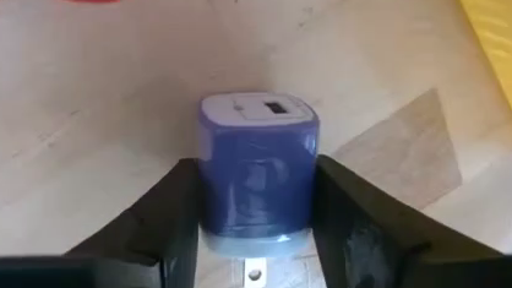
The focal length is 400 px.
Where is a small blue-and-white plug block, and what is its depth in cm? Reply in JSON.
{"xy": [257, 167], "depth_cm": 9.2}
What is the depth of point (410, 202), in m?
0.15
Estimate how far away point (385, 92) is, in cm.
12.8
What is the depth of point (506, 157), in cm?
15.4
